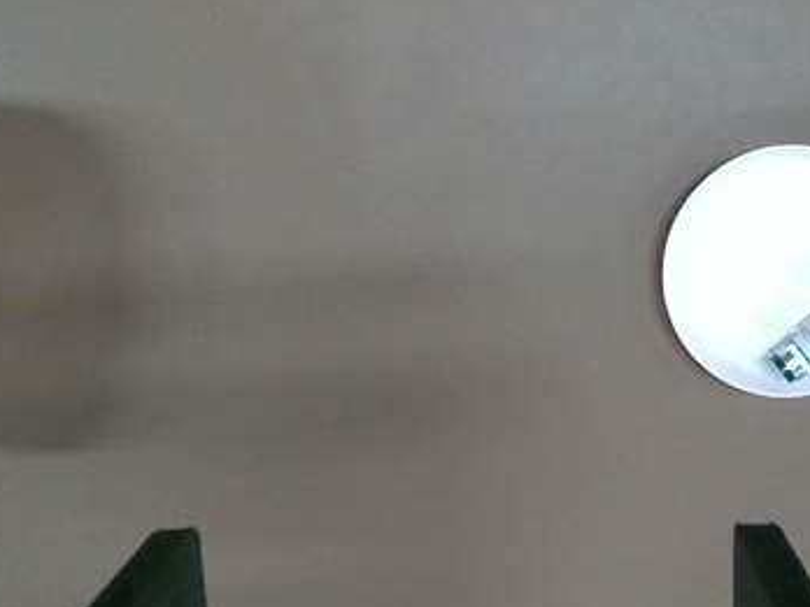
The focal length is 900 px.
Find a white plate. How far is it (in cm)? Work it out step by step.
Location: (785, 268)
Edges: (787, 145), (787, 396)
Apparent size = 396 − 145 = 251 px
Physical size ≈ 18.3 cm
Depth = focal length × physical size / apparent size = 900 × 18.3 / 251 = 65.6 cm
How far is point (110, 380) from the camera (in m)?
0.661
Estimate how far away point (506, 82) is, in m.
0.649
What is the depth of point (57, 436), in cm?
66.4
